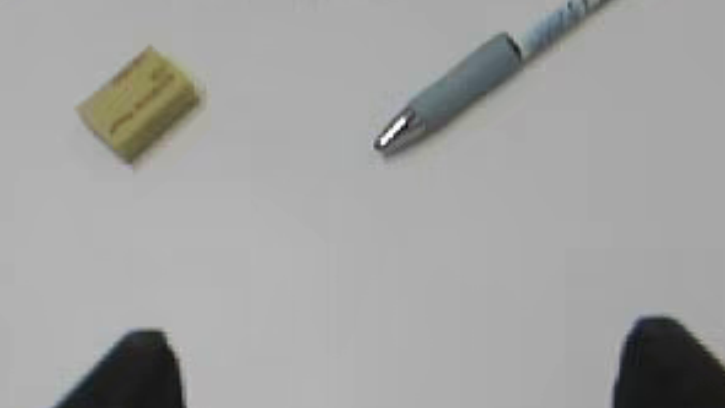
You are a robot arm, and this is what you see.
[INFO] breadth of the eraser at (148, 97): 1 in
[INFO] the eraser at (148, 97) range from camera: 15 in
